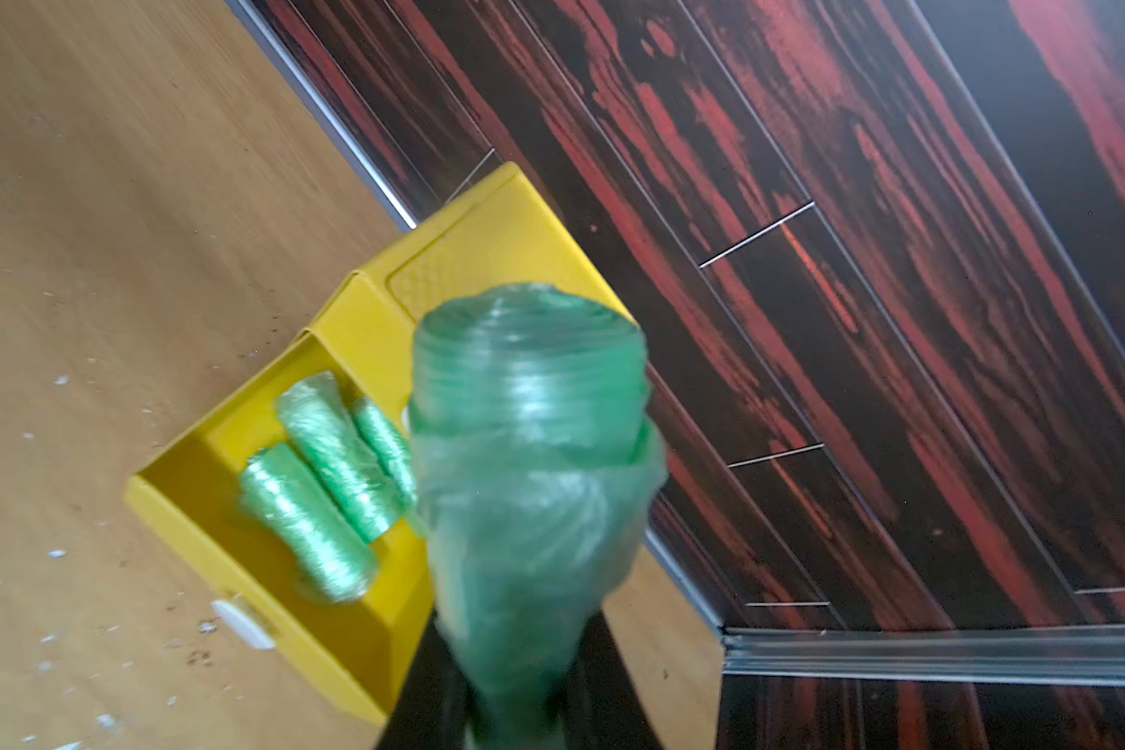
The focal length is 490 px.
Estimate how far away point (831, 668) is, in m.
0.625
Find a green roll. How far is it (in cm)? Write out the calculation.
Pixel: (286, 498)
Endpoints: (248, 459), (369, 586)
Apparent size = sqrt((369 - 248)^2 + (586 - 459)^2) = 175 px
Physical size ≈ 10.8 cm
Depth = focal length * physical size / apparent size = 490 * 10.8 / 175 = 30.2 cm
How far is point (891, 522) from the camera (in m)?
0.528
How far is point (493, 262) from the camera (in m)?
0.350
